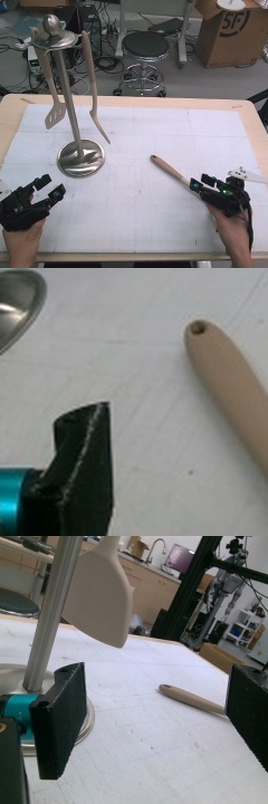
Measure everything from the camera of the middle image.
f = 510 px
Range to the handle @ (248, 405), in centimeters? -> 20.7 centimeters
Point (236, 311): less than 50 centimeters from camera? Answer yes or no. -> Yes
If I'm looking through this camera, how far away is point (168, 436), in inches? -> 9.4 inches
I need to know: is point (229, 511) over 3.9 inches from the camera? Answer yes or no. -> Yes
